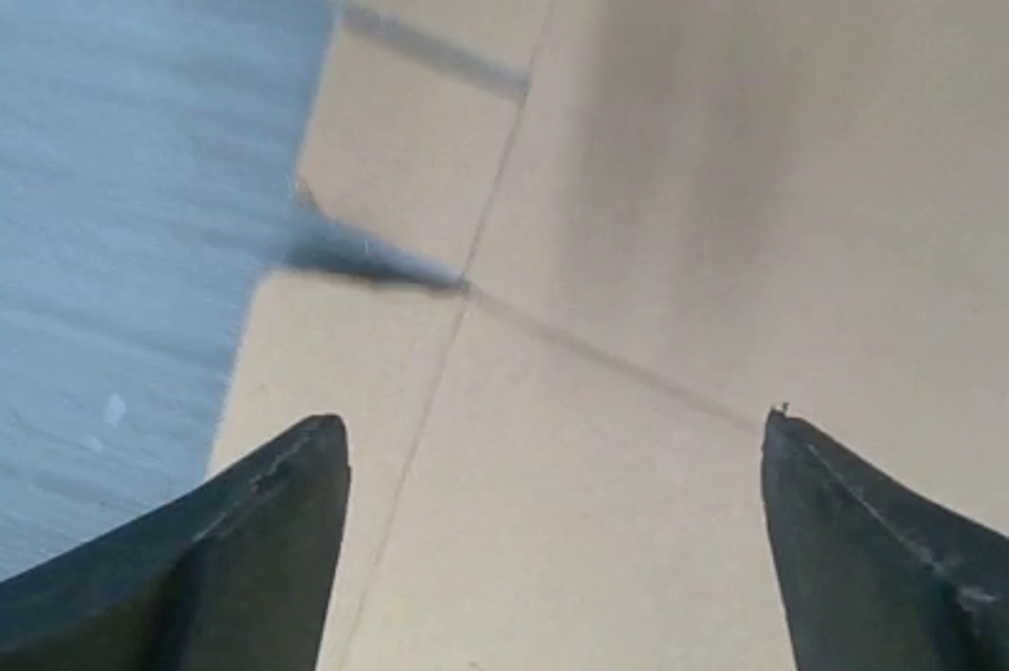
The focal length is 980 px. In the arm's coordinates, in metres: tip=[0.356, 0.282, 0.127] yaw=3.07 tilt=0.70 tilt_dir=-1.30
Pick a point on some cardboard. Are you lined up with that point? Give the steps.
Cardboard: pixel (406, 142)
Spot straight below the gripper: (674, 284)
Offset right in the picture ~ -0.077 m
Offset up in the picture ~ 0.037 m
Picture right, in the arm's axes = (cos(yaw), sin(yaw)) = (cos(3.07), sin(3.07)) = (-0.997, 0.072)
Picture up, in the arm's axes = (-sin(yaw), cos(yaw)) = (-0.072, -0.997)
Move = offset right * picture right + offset up * picture up = -0.077 * (-0.997, 0.072) + 0.037 * (-0.072, -0.997) = (0.074, -0.042) m
New position = tip + move = (0.356, 0.282) + (0.074, -0.042) = (0.430, 0.240) m
Distance to move = sqrt(0.074**2 + (-0.042)**2) = 0.085 m
Lined up (within 0.02 m)? 0.085 >= 0.02, so no
